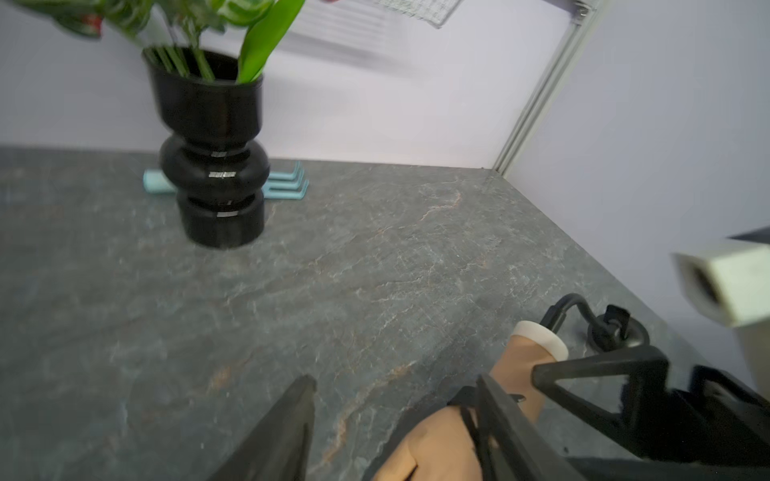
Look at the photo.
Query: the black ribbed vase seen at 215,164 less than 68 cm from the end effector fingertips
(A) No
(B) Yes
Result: (B)
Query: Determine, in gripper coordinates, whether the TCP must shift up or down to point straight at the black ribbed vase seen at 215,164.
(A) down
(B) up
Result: (B)
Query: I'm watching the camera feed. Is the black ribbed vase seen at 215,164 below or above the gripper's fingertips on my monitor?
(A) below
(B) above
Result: (B)
